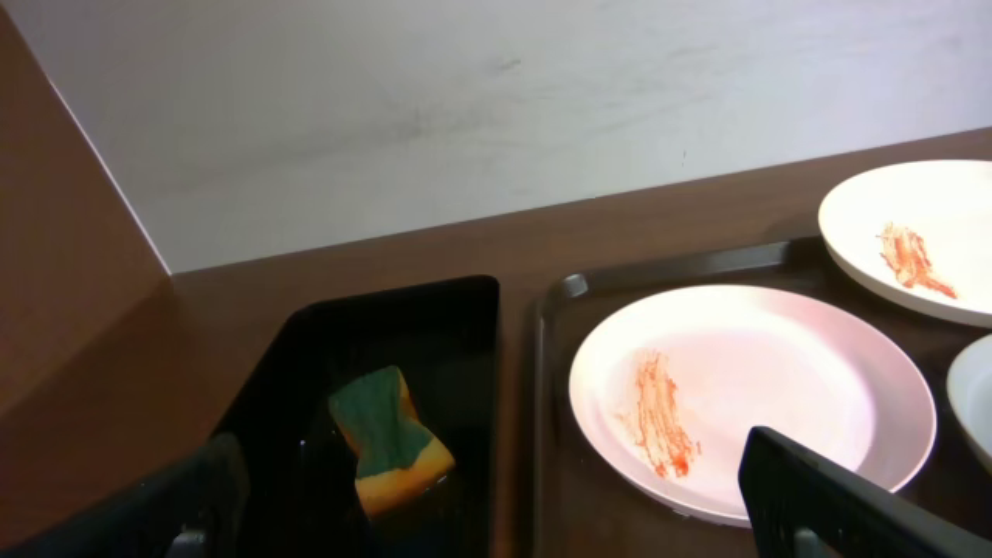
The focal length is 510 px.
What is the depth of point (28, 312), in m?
0.53
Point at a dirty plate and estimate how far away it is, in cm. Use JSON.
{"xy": [721, 358], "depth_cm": 33.2}
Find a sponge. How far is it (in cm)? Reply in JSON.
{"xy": [405, 458], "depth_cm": 28.6}
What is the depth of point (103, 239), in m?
0.62
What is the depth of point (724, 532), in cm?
23.7
